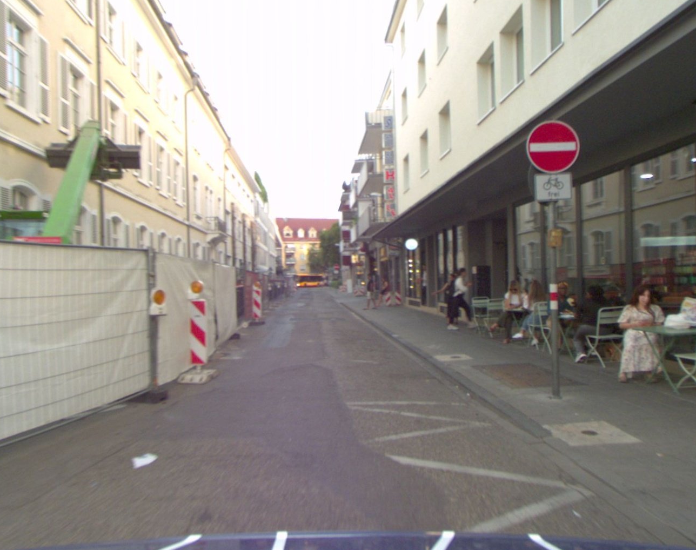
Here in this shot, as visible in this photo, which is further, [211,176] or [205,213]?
[211,176]

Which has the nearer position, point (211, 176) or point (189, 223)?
point (189, 223)

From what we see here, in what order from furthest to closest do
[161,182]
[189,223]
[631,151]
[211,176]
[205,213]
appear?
[211,176] > [205,213] > [189,223] > [161,182] > [631,151]

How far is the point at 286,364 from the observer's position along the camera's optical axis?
381 inches

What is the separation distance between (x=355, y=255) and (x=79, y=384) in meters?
44.5

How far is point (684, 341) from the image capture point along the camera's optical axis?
20.8ft

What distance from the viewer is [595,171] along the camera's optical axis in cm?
885

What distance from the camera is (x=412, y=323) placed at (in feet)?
55.9

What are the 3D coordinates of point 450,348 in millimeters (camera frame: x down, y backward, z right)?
(1626, -11192, 2126)

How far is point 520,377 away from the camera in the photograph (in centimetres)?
793

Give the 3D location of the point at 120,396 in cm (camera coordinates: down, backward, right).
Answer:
(144, -549, -274)

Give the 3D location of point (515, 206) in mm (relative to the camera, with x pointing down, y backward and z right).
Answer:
(-1581, -12046, 3705)

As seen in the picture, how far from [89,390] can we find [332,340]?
344 inches

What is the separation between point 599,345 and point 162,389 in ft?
20.8

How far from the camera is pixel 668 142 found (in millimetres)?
7181

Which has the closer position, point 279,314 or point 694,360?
point 694,360

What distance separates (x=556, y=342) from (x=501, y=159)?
322 centimetres

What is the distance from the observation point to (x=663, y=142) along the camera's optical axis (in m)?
7.27

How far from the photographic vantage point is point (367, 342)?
13.3 meters

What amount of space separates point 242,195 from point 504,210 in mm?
41581

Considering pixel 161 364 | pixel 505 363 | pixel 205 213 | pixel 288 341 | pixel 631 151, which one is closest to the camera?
pixel 161 364

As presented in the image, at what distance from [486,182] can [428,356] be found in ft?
12.4

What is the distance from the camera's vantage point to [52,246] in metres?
6.34
